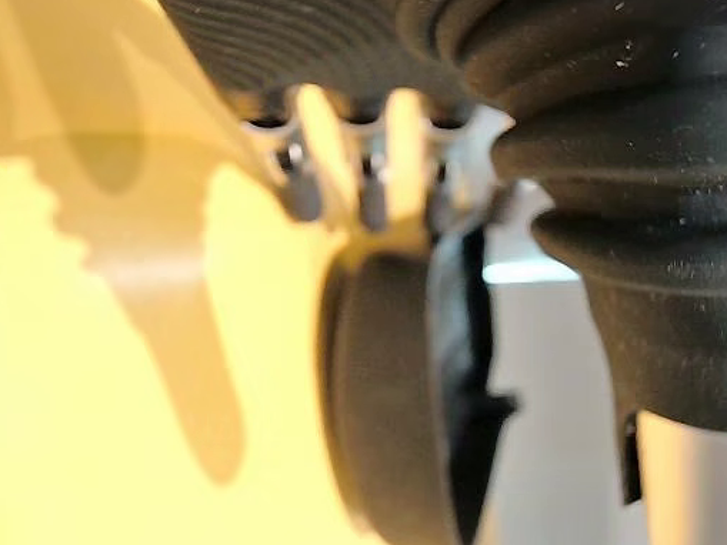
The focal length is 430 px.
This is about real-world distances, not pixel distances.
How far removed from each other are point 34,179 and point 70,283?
1.8 cm

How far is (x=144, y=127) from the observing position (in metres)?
0.096

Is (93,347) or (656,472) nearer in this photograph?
(656,472)

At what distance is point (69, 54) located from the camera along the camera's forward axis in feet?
0.276

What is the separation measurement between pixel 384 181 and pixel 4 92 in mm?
98

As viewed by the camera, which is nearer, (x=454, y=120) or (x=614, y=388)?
(x=614, y=388)

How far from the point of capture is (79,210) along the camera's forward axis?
0.268 ft

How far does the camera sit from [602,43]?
1.90 inches

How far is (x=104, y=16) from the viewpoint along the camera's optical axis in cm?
9.1

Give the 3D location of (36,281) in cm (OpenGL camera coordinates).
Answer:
(-5.4, -0.2, -7.4)

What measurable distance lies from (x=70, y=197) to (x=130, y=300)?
21mm

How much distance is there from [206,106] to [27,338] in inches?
2.65

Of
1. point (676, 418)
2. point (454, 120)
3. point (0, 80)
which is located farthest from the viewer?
point (454, 120)

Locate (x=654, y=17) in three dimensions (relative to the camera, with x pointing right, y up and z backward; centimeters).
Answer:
(3.0, 2.6, -4.5)

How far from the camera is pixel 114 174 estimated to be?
0.089m

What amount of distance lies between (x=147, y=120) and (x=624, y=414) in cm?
10.6

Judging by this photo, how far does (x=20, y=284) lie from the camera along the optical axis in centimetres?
7.2

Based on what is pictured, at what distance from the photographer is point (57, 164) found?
0.262 feet

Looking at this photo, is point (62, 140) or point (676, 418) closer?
point (676, 418)

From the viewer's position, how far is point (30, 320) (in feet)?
0.237

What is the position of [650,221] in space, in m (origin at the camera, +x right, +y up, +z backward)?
(0.033, 0.006, -0.049)

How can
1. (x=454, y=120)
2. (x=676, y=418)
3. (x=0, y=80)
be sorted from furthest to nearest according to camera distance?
1. (x=454, y=120)
2. (x=0, y=80)
3. (x=676, y=418)
